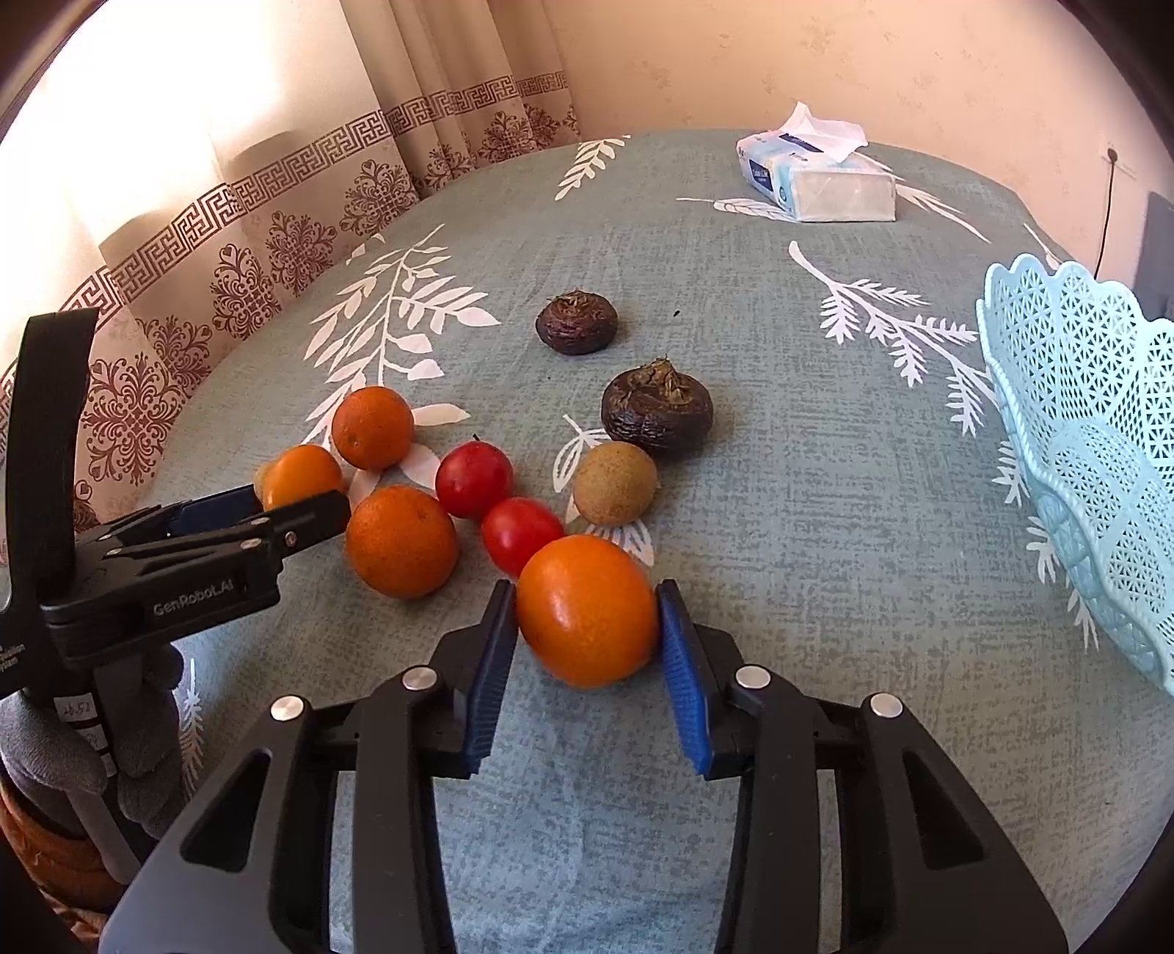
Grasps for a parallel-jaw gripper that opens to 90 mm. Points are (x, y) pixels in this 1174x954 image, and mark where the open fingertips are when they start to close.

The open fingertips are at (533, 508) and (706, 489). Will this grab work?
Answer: Yes

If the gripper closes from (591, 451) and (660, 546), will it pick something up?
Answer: Yes

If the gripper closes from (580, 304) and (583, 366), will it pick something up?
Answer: Yes

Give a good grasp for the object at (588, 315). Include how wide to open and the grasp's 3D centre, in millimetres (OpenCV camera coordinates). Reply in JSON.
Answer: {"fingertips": [[520, 371], [640, 302]], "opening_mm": 75, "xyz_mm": [1, -73, 214]}

